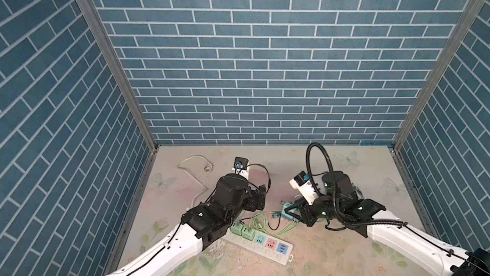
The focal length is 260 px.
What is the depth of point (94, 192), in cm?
84.8
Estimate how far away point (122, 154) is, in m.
1.018
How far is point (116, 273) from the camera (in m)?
0.437
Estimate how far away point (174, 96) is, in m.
1.068
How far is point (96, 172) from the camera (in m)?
0.859
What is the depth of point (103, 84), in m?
0.907
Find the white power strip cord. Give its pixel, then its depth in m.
(210, 165), 1.137 m
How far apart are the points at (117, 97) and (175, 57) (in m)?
0.289
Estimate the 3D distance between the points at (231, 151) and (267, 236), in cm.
48.9
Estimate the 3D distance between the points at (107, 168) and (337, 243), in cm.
87.7
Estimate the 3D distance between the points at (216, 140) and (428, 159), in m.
0.945
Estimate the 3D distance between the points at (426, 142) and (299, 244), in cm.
68.1
